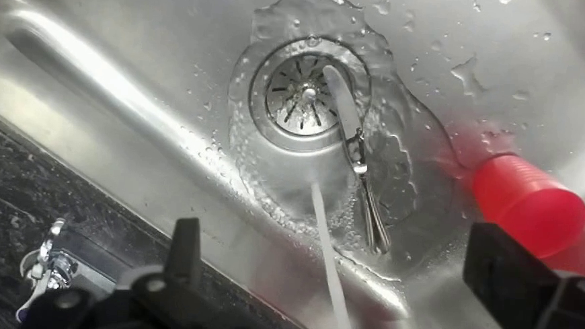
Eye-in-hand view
Input: Is the point at (370, 31) located more distant from the camera compared to the point at (311, 262)? (yes/no)
Output: no
Input: From the camera's point of view, is the point at (200, 190) or the point at (430, 272) farther away?
Output: the point at (430, 272)
Input: How far is the point at (200, 190) located from the point at (218, 169)?
Output: 1.3 in
Input: Give the 3D distance separating the point at (311, 262) and the point at (506, 198).
Output: 7.8 in
Input: how far is the point at (370, 31) from the point at (430, 272) in real life
Output: 11.3 in
Input: Guess how far the point at (218, 169) is from the lens.
Output: 19.0 in
Input: What's the camera depth reading for the point at (506, 198)?
Output: 18.3 in
Input: What's the distance from my viewpoint to the point at (561, 45)?
Output: 18.2 in
